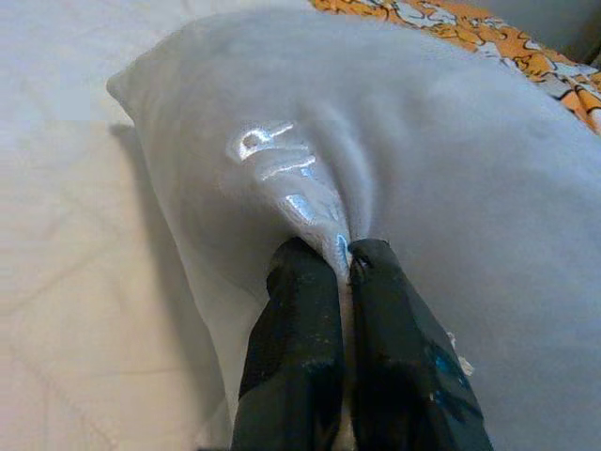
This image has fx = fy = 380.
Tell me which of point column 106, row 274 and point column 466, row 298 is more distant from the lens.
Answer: Point column 106, row 274 sits farther back.
